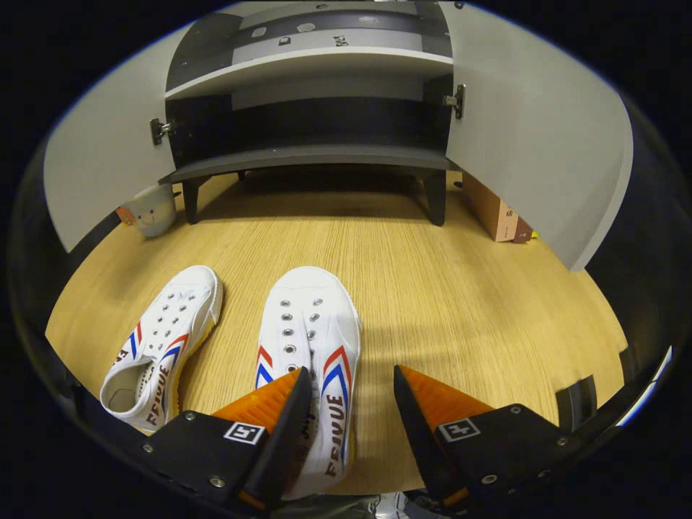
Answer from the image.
The z-distance from the camera to pixel (466,188) is 43.6 cm.
The depth at pixel (537,328) is 19.9 cm.
The distance between the lens and pixel (279,132) is 47.6 cm.
Of pixel (227,368) and pixel (277,427), the one in front from the camera's view is pixel (277,427).
From the lens, pixel (271,120) is about 45.1 cm away.
The distance of pixel (271,120) from pixel (466,188) is about 50.3 cm.
Between pixel (212,167) and pixel (277,427), the distance is 37.9 cm.
The estimated depth of pixel (212,167) from the camera is 29.0 cm.
